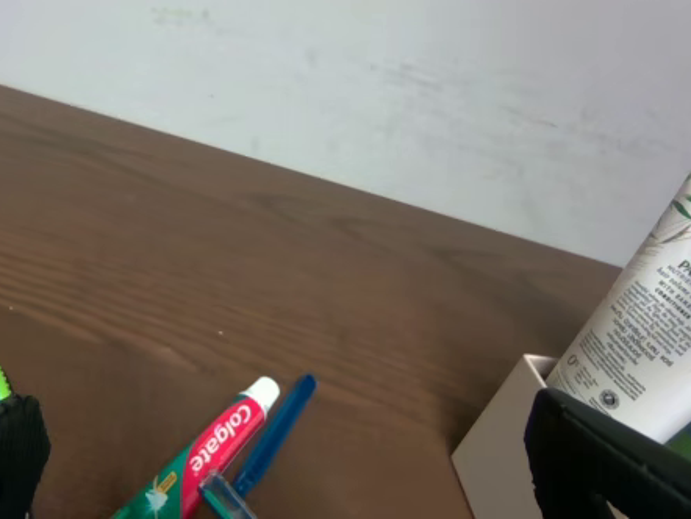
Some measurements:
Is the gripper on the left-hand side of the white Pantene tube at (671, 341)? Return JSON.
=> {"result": true}
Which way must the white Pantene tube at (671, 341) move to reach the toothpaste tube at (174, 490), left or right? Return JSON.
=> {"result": "left"}
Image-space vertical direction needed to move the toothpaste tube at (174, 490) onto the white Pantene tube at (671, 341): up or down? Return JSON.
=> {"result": "up"}
